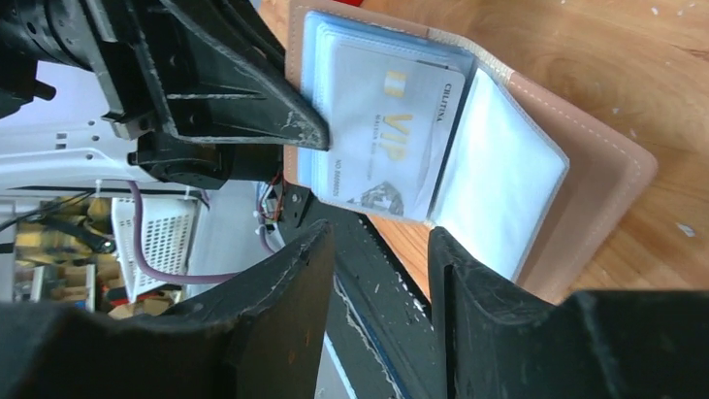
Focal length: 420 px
**Swinging the camera to the left, is the card holder seen at (530, 218) lost from view earlier or later than the middle of the current shot?
[A] later
[B] earlier**
B

**If you kept only the pixel columns with index below width / 2, would the part of the card holder seen at (530, 218) still be visible?
[A] no
[B] yes**
A

**Dragging the tan cover seen at (613, 168) to the right in the image: away from the centre or toward the centre?
[A] toward the centre
[B] away from the centre**
B

